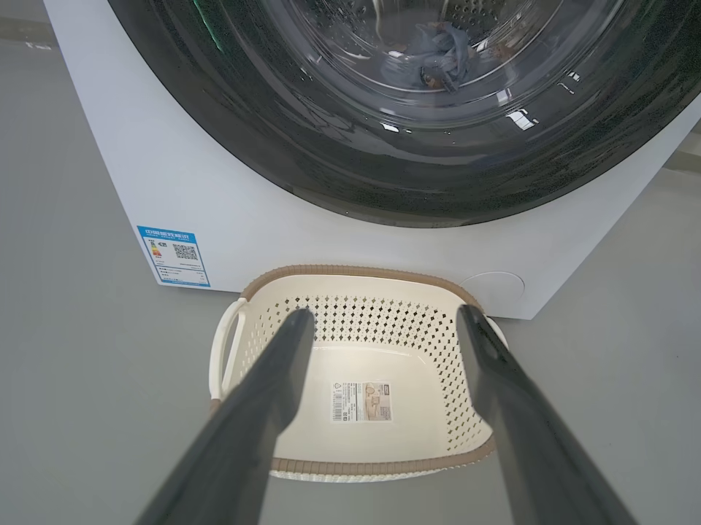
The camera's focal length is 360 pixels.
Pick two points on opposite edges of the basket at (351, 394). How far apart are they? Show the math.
Actual size ≈ 22.1 cm
Edge pixels: (351, 267), (351, 481)
Apparent size = 481 − 267 = 214 px
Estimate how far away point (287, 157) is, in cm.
29.7
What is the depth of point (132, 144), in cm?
31.9
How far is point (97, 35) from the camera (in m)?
0.249
